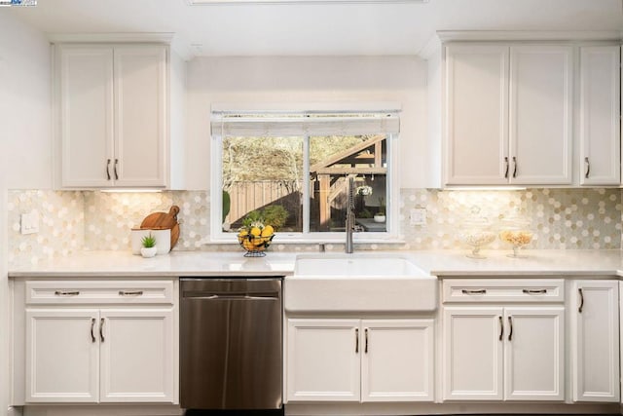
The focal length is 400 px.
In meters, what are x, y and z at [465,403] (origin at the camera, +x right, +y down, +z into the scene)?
(0.90, 1.14, 2.34)

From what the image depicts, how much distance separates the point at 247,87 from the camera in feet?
9.55

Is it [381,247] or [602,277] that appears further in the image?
[381,247]

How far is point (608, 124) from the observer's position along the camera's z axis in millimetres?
2549

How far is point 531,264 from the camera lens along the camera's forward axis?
240cm

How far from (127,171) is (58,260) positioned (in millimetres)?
699

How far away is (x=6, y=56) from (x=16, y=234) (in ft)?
3.20

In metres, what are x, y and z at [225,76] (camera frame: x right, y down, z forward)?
(-0.62, -0.95, 2.91)

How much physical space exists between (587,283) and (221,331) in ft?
6.73

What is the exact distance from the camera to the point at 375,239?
117 inches

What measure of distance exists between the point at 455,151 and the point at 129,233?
2333 millimetres

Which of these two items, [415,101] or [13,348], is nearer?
[13,348]

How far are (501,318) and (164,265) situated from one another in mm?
1963

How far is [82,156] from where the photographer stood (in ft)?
8.47

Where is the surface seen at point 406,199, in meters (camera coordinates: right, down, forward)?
(0.70, -0.06, 2.94)

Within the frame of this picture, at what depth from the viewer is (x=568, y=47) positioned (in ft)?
8.35

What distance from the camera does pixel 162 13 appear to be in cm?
227

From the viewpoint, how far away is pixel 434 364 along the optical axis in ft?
7.40

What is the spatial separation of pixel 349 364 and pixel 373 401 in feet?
0.83

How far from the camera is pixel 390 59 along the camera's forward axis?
2.90m

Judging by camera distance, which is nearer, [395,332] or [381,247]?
[395,332]
